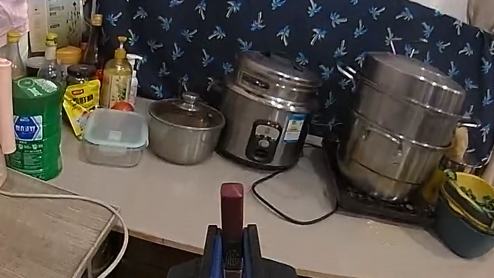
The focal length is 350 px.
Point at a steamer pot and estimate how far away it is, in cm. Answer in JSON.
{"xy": [401, 134], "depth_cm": 69.5}
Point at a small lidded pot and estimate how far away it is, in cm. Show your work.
Location: (186, 128)
Opposite edges: (148, 129), (222, 129)
Size in the image = 222 - 148 = 74 px
True size: about 17.5 cm
Distance = focal length * true size / size in the image = 350 * 17.5 / 74 = 82.8 cm
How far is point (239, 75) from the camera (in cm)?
83.4
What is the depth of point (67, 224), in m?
0.508
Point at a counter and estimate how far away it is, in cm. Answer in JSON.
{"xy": [186, 196], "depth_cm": 71.5}
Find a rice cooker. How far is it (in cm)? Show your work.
Location: (268, 117)
Opposite edges: (222, 101), (309, 123)
Size in the image = sqrt((309 - 222)^2 + (123 - 101)^2) = 90 px
True size: about 22.3 cm
Distance = focal length * true size / size in the image = 350 * 22.3 / 90 = 86.7 cm
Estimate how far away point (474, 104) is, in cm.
93.7
